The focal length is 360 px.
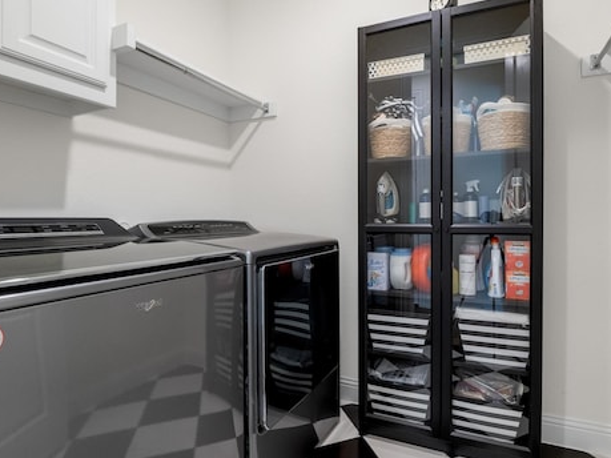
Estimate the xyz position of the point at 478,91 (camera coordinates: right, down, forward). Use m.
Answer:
(0.81, -0.64, 1.55)

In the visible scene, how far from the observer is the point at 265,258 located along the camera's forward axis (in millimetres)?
1327

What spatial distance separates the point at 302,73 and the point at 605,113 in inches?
62.1

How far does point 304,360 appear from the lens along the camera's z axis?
5.10 ft

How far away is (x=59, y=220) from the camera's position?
146 cm

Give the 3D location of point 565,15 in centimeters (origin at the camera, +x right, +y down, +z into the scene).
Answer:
(118, -97, 145)

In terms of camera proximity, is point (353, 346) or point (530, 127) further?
point (353, 346)

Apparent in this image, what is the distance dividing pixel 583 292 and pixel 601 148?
2.10 feet

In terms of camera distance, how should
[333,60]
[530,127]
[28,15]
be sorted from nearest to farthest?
1. [28,15]
2. [530,127]
3. [333,60]

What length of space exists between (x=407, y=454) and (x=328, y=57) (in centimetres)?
209

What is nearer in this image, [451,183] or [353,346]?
[451,183]

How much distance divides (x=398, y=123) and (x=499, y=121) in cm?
46

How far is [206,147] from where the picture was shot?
226cm

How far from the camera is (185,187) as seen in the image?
2.13m

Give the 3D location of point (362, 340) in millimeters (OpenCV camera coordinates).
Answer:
(284, 525, 1713)

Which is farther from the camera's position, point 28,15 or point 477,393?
point 477,393

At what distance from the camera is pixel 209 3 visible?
2244mm

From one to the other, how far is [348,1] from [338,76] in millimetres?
432

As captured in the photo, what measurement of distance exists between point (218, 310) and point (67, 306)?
0.43 m

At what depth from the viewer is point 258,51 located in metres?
2.30

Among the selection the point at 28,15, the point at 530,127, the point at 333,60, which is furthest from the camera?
the point at 333,60

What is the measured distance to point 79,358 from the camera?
852mm

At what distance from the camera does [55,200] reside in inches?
60.7
